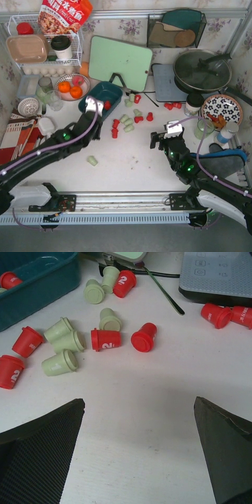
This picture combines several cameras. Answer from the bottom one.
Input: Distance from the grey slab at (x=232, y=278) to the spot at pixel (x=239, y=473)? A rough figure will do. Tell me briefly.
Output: 343 millimetres or so.
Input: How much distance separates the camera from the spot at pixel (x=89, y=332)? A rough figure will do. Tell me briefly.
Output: Around 354 millimetres.
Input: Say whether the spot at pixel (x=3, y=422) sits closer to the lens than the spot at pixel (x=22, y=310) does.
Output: Yes
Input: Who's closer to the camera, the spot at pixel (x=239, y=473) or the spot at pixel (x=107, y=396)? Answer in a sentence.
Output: The closer one is the spot at pixel (x=239, y=473).
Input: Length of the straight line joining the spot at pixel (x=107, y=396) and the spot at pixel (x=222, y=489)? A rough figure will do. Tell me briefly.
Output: About 210 millimetres.
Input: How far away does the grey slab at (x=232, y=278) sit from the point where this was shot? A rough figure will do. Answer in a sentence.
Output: It's about 325 millimetres away.
